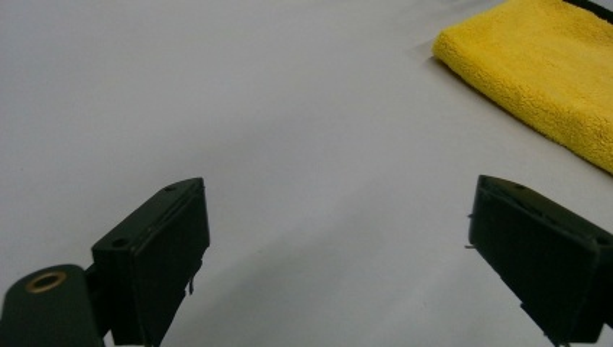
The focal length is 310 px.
From where the picture was taken, the spot at pixel (58, 54) is about 20.2cm away.
Between the yellow cloth at (542, 80) and the spot at pixel (109, 71), the distance is 28.7cm.
The actual distance between the spot at pixel (265, 210) and the spot at pixel (58, 54) is close to 17.8cm.
From where the picture was taken, the yellow cloth at (542, 80) is about 21.3cm away.
The camera sees the spot at pixel (571, 100) at a depth of 20.4cm.
From where the picture was taken, the spot at pixel (135, 259) is about 6.0cm away.
From the lens, the spot at pixel (495, 62) is about 21.5cm away.
